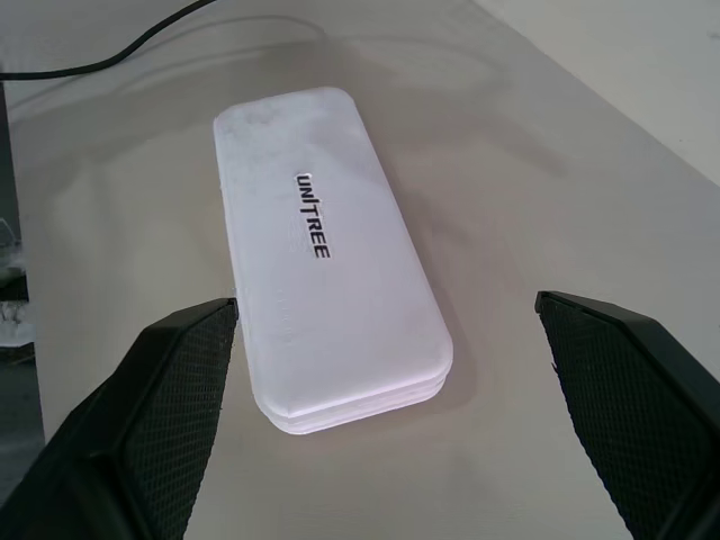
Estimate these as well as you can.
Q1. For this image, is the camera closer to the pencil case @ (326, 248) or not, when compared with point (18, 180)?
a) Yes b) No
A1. a

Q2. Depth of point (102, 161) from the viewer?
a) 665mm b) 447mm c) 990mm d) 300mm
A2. d

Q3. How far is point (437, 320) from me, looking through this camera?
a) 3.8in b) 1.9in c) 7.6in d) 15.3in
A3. c

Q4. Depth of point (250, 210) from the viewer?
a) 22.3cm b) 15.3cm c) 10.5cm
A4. a

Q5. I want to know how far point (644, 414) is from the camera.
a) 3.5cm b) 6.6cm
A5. b

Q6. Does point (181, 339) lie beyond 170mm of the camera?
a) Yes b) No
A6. b

